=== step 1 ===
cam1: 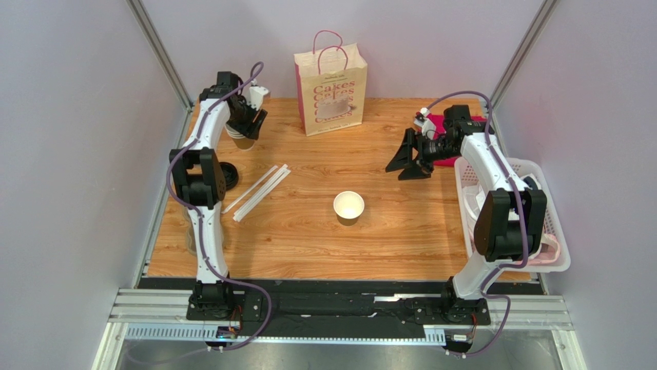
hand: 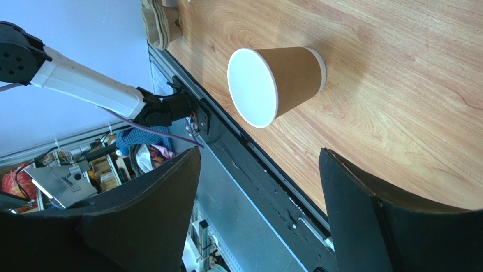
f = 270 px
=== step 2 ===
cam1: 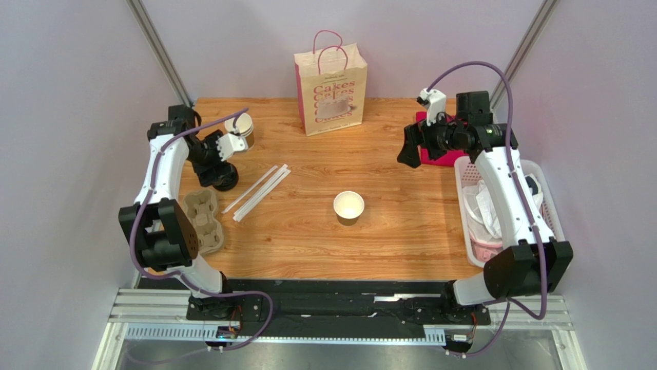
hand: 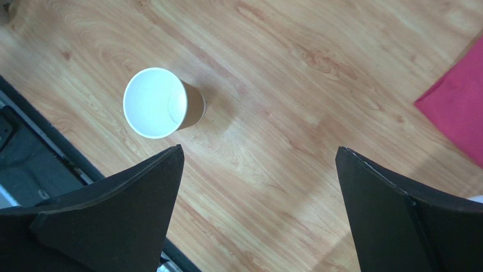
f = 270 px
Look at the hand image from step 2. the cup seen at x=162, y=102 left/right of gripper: left
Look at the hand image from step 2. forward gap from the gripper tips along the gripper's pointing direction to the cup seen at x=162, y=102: 0.193 m
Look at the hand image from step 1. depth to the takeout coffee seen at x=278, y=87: 0.257 m
